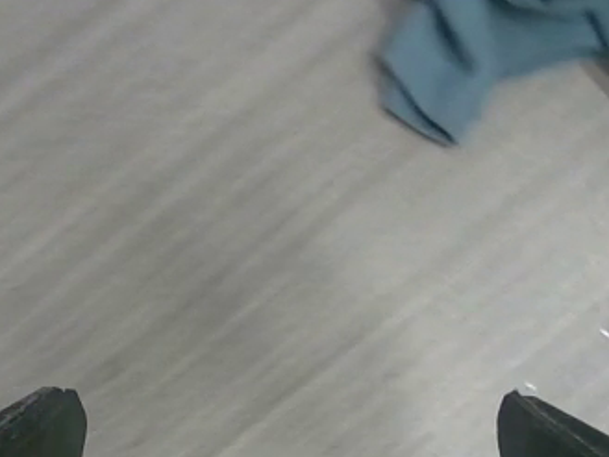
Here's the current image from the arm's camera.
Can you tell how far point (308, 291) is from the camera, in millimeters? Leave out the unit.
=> 268
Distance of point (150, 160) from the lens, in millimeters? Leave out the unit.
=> 273
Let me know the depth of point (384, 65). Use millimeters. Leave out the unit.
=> 279
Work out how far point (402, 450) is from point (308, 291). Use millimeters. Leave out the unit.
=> 69
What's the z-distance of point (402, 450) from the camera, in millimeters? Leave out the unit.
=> 262
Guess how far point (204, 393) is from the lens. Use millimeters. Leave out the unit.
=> 264
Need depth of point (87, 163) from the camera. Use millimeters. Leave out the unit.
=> 273
